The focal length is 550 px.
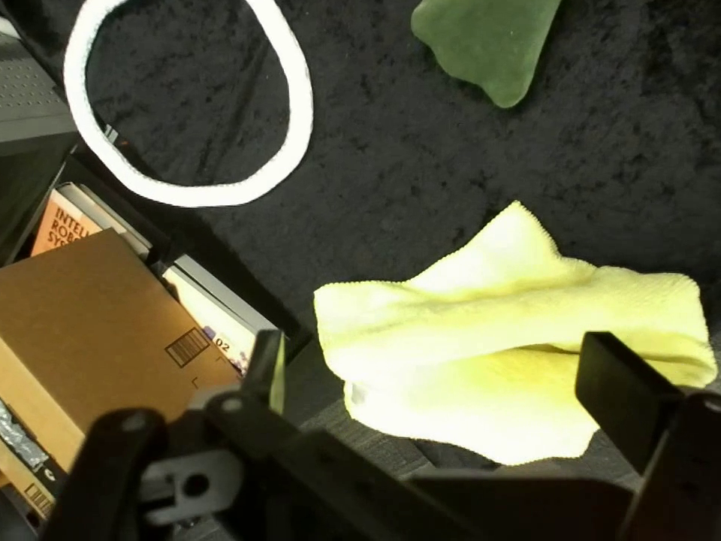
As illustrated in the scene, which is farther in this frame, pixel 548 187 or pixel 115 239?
pixel 115 239

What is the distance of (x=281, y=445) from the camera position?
9.3 cm

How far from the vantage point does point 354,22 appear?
30.4cm

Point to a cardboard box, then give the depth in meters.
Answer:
(94, 323), 0.737 meters

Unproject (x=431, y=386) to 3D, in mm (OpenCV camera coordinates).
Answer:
(36, 60, 287)

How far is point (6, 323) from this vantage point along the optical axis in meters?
0.648

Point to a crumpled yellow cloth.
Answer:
(507,323)

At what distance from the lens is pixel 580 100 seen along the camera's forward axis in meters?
0.281

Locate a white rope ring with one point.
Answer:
(199, 194)

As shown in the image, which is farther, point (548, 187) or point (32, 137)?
point (32, 137)

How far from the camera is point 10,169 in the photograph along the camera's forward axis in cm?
121.2

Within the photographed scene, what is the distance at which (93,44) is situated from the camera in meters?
0.365

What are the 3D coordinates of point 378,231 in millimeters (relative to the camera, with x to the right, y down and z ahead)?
(11, -24, 341)

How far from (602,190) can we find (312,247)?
0.173 m

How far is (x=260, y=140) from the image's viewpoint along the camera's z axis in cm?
34.8

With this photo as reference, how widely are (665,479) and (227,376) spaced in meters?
0.827

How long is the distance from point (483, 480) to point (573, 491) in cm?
1.5

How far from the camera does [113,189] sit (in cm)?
92.4

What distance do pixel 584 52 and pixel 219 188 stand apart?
0.744 ft

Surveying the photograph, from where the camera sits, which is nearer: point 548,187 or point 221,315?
point 548,187
